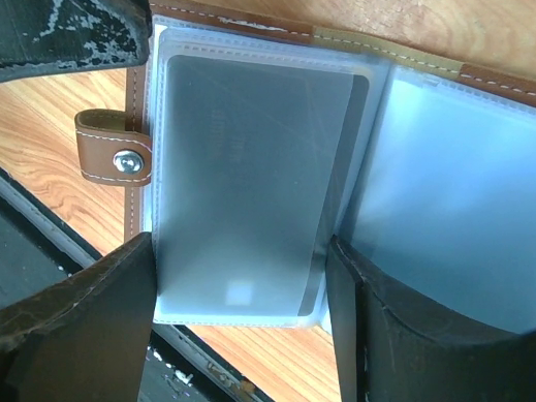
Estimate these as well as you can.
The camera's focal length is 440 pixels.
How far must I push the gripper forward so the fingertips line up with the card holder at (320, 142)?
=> 9 mm
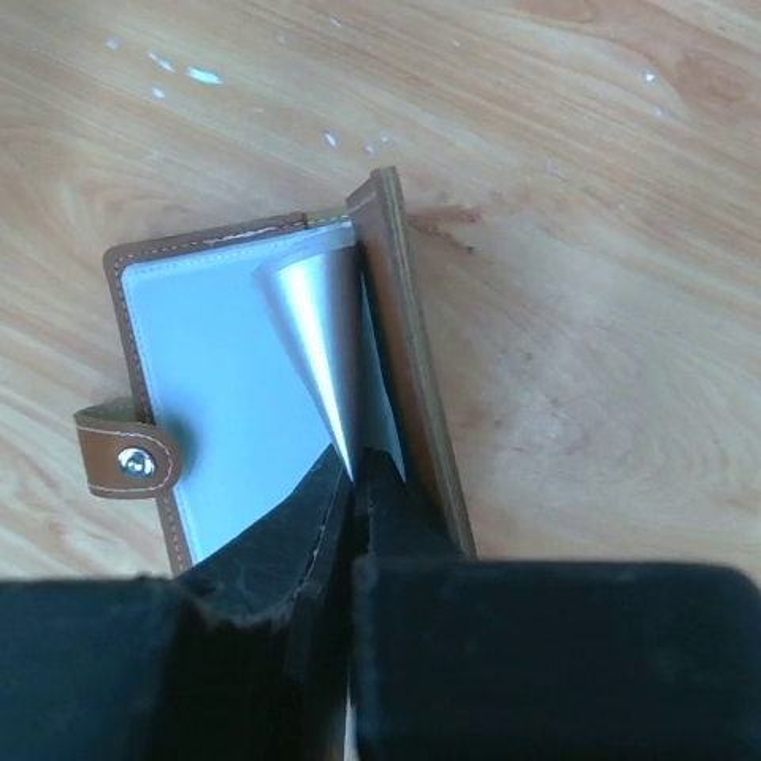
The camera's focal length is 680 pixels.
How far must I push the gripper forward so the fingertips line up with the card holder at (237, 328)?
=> 37 mm
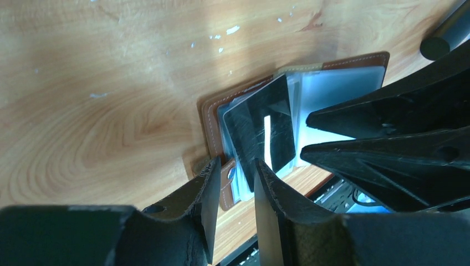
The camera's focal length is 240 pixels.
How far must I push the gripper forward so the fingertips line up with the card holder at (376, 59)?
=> 75 mm
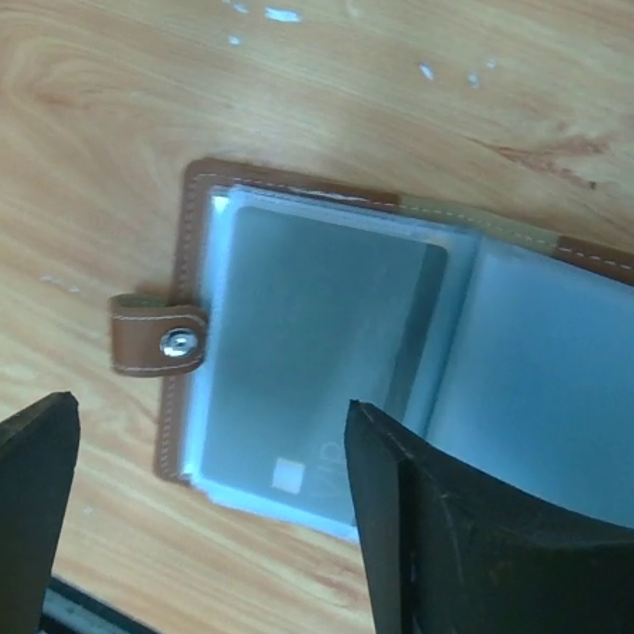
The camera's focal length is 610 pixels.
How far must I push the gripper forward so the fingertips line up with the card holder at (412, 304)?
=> 21 mm
